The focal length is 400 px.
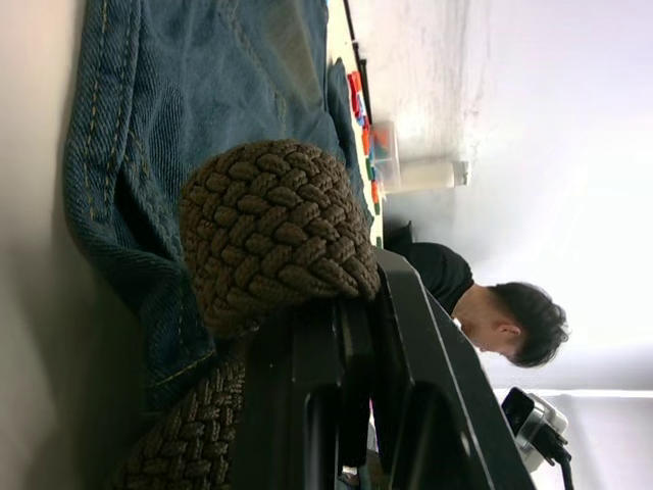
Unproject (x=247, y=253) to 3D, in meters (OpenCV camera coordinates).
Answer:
(-0.012, 0.001, 0.065)

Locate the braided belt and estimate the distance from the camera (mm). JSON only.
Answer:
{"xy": [271, 230], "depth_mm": 65}

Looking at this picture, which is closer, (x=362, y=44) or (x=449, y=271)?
(x=362, y=44)

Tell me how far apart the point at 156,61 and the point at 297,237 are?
11.0 cm

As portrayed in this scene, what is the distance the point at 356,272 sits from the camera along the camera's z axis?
0.215 feet

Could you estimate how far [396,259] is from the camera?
0.08 meters

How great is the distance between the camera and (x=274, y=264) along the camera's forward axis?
63 mm

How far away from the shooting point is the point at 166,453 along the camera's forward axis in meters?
0.09

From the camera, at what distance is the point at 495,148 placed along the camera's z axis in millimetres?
927

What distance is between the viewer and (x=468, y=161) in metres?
0.96

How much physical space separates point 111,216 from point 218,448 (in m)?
0.07

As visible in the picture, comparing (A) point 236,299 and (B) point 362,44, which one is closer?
(A) point 236,299

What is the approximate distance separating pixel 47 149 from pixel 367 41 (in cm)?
74.6

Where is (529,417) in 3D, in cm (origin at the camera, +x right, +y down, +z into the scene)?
(16.0, 13.4, 31.2)

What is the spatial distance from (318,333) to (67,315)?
0.250 feet

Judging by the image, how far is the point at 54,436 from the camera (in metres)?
0.10

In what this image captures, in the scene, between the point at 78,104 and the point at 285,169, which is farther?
the point at 78,104

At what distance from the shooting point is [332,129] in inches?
15.63
